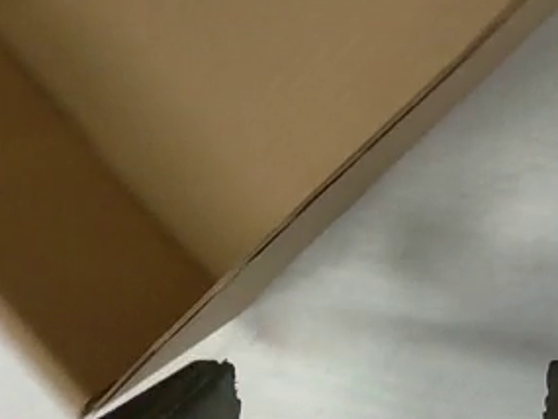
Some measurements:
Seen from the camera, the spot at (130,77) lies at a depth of 8.2 in.
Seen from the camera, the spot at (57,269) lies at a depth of 7.1 in.
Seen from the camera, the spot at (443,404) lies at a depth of 7.4 in.
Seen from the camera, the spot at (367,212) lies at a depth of 7.3 in.
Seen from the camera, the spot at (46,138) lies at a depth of 8.2 in.
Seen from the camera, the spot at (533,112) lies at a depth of 6.4 in.
